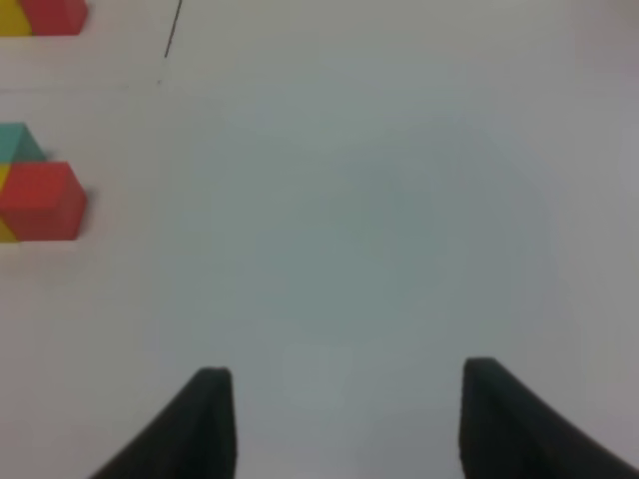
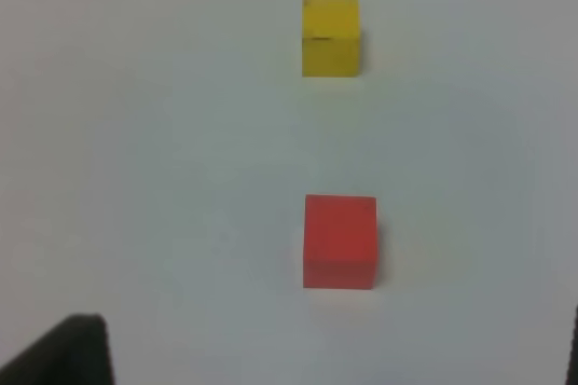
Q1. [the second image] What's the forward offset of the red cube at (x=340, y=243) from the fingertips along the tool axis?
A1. 21.4 cm

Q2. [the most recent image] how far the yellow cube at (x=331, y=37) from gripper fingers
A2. 35.0 cm

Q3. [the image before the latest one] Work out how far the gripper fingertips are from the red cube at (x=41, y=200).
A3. 34.5 cm

